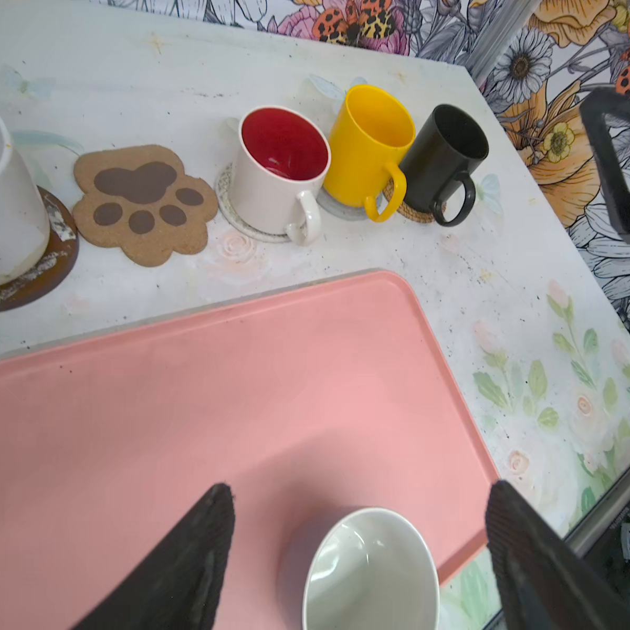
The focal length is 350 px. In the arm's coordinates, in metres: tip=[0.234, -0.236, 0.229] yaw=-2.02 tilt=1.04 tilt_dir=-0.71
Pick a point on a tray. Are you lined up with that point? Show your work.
Tray: pixel (292, 395)
Spot straight below the gripper: (243, 517)
Error right in the image ≈ 0.028 m
Error up in the image ≈ 0.089 m
Image right, in the arm's axes = (cos(yaw), sin(yaw)) = (cos(-2.02), sin(-2.02)) = (-0.434, -0.901)
Image up, in the arm's axes = (-sin(yaw), cos(yaw)) = (0.901, -0.434)
Move = error right · image right + error up · image up = 0.028 · (-0.434, -0.901) + 0.089 · (0.901, -0.434) = (0.068, -0.064) m
Target = tip + move = (0.234, -0.236) + (0.068, -0.064) = (0.302, -0.300) m
Distance to move = √(0.068² + (-0.064)²) = 0.093 m
Lined up (within 0.02 m)? 0.093 ≥ 0.02, so no
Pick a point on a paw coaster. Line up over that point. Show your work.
Paw coaster: pixel (145, 208)
Spot straight below the gripper: (243, 517)
Error right in the image ≈ -0.123 m
Error up in the image ≈ 0.230 m
Image right, in the arm's axes = (cos(yaw), sin(yaw)) = (cos(-2.02), sin(-2.02)) = (-0.434, -0.901)
Image up, in the arm's axes = (-sin(yaw), cos(yaw)) = (0.901, -0.434)
Move = error right · image right + error up · image up = -0.123 · (-0.434, -0.901) + 0.230 · (0.901, -0.434) = (0.261, 0.011) m
Target = tip + move = (0.234, -0.236) + (0.261, 0.011) = (0.495, -0.225) m
Distance to move = √(0.261² + 0.011²) = 0.261 m
Lined up before moving (within 0.02 m)? 0.261 ≥ 0.02, so no
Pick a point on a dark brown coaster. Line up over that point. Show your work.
Dark brown coaster: pixel (19, 292)
Spot straight below the gripper: (243, 517)
Error right in the image ≈ -0.180 m
Error up in the image ≈ 0.133 m
Image right, in the arm's axes = (cos(yaw), sin(yaw)) = (cos(-2.02), sin(-2.02)) = (-0.434, -0.901)
Image up, in the arm's axes = (-sin(yaw), cos(yaw)) = (0.901, -0.434)
Move = error right · image right + error up · image up = -0.180 · (-0.434, -0.901) + 0.133 · (0.901, -0.434) = (0.198, 0.104) m
Target = tip + move = (0.234, -0.236) + (0.198, 0.104) = (0.432, -0.132) m
Distance to move = √(0.198² + 0.104²) = 0.224 m
Lined up before moving (within 0.02 m)? 0.224 ≥ 0.02, so no
